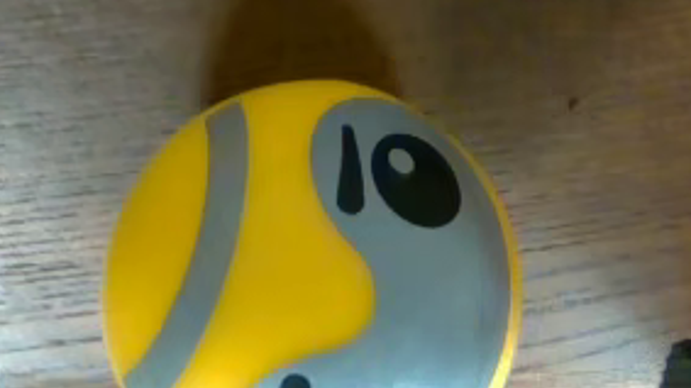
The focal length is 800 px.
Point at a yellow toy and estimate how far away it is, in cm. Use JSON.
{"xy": [308, 308], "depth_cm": 8.7}
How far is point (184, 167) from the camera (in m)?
0.099
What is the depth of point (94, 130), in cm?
13.6
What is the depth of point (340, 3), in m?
0.125
